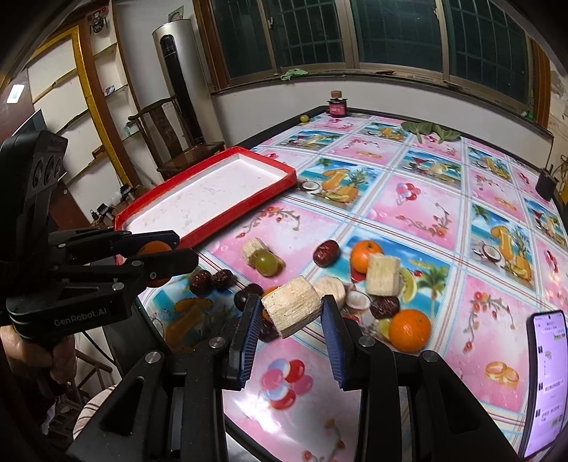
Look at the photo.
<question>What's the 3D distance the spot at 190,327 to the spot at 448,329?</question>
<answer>In the real scene, the spot at 190,327 and the spot at 448,329 are separated by 253 mm, point to point.</answer>
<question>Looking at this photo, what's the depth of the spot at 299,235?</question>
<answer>In camera coordinates, the spot at 299,235 has a depth of 267 mm.</answer>
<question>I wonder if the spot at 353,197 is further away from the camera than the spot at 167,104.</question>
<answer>No</answer>
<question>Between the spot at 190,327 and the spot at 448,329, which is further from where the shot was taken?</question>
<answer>Comparing the spot at 448,329 with the spot at 190,327, the object at greater depth is the spot at 190,327.</answer>
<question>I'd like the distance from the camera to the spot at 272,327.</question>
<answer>The spot at 272,327 lies at roughly 176 mm from the camera.</answer>
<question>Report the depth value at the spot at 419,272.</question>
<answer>The distance from the camera to the spot at 419,272 comes out to 201 mm.</answer>
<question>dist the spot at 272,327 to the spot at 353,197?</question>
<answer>The distance of the spot at 272,327 from the spot at 353,197 is about 217 mm.</answer>
